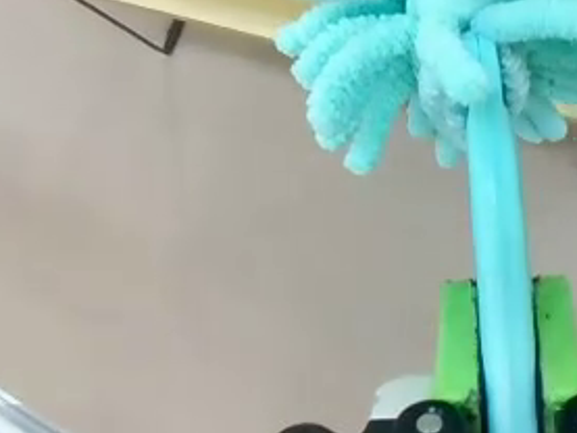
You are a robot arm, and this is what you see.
camera to point (380,98) longer than camera to point (350,213)?
(a) Yes
(b) No
-> (b)
I need to know if point (130,390) is closer than 1000 millimetres to the camera.
(a) No
(b) Yes
-> (b)
Work out how far point (140,379) is from the camera's viewpoint.
(a) 663 millimetres
(b) 303 millimetres
-> (a)
camera distance: point (434,242) less than point (467,88)?
(a) No
(b) Yes
-> (a)
